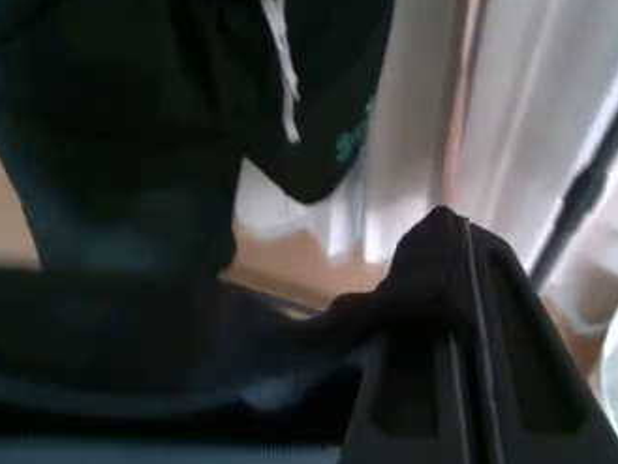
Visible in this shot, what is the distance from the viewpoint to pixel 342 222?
1350mm

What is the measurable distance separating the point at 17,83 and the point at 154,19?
3.90 inches

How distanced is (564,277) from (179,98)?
42.18 inches

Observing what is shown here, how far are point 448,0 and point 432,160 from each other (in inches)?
14.14

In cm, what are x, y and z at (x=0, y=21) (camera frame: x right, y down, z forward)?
(-18.2, -12.6, 41.1)

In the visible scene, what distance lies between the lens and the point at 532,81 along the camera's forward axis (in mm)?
915

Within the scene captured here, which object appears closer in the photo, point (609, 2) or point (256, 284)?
point (609, 2)

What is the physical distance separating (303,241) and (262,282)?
151mm

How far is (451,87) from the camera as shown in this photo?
0.952 m

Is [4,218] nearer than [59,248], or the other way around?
[59,248]

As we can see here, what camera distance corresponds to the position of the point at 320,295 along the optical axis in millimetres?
1449

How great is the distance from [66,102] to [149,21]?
8.1 cm

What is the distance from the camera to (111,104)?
1.599ft

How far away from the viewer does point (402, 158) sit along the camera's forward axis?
1125 mm

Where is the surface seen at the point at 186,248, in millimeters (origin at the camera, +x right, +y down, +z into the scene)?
(-129, 20, 699)

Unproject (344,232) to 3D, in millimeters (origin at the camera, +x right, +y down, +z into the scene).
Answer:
(84, 2, 1384)

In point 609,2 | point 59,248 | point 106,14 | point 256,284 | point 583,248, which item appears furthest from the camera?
point 256,284

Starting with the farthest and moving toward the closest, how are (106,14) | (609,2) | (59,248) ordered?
1. (609,2)
2. (59,248)
3. (106,14)

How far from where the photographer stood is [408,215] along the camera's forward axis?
4.231ft

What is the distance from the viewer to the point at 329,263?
4.925 ft

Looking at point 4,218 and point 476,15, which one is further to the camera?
point 4,218

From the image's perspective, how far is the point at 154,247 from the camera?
2.130 feet

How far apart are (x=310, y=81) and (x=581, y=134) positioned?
0.437 meters
